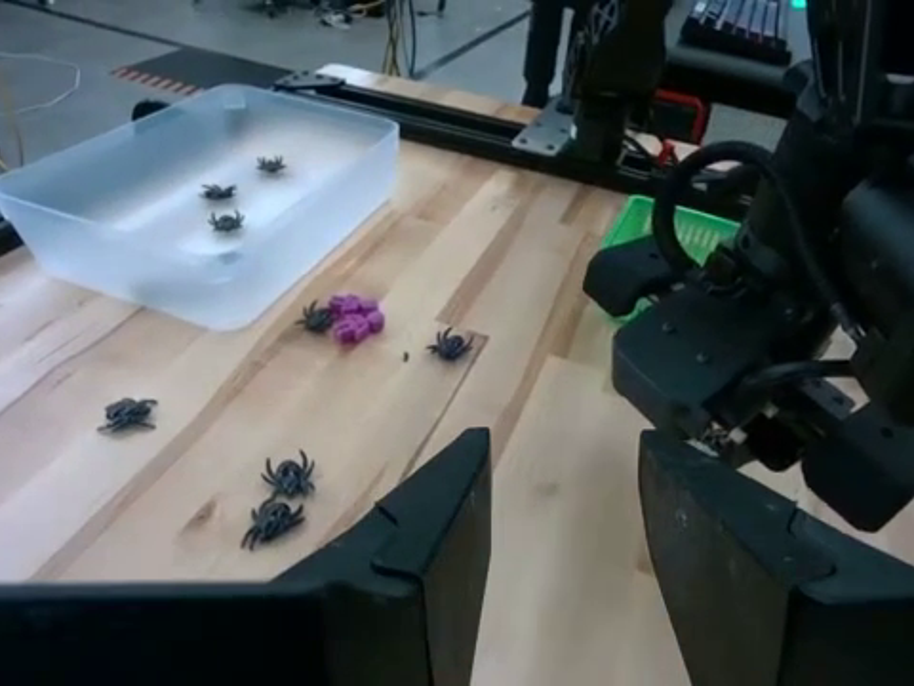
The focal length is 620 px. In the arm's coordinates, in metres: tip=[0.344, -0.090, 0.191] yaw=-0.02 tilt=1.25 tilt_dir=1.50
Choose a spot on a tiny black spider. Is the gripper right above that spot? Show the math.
Tiny black spider: at (450, 345)
Where the gripper would land: below the picture
Gap right in the picture ≈ -0.024 m
Gap up in the picture ≈ 0.258 m
Picture right, in the arm's axes = (cos(yaw), sin(yaw)) = (cos(-0.02), sin(-0.02)) = (1.000, -0.020)
Picture up, in the arm's axes = (-sin(yaw), cos(yaw)) = (0.020, 1.000)
Move = gap right · picture right + gap up · picture up = -0.024 · (1.000, -0.020) + 0.258 · (0.020, 1.000) = (-0.019, 0.258) m
New position = tip + move = (0.344, -0.090) + (-0.019, 0.258) = (0.325, 0.168) m
Length of the move = √((-0.019)² + 0.258²) = 0.259 m
Lined up (within 0.02 m)? 0.259 ≥ 0.02, so no
